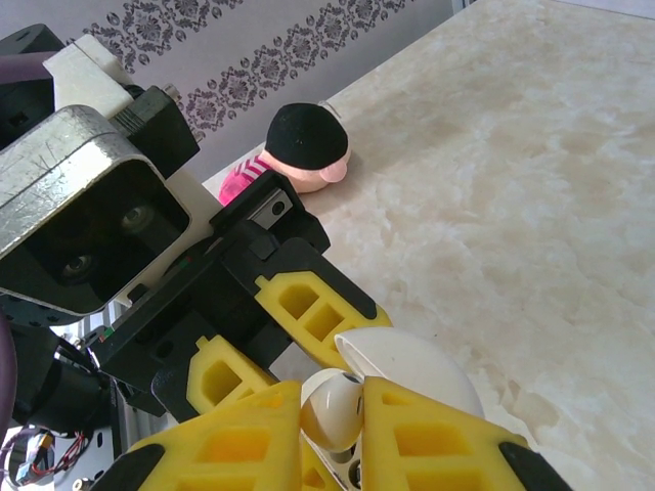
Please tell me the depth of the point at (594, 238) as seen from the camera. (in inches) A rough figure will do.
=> 13 inches
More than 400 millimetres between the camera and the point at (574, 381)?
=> no
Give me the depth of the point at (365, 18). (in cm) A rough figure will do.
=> 65 centimetres
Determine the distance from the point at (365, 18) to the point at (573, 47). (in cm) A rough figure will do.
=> 31 centimetres
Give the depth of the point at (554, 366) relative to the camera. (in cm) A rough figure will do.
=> 30 centimetres
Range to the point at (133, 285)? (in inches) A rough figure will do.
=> 6 inches
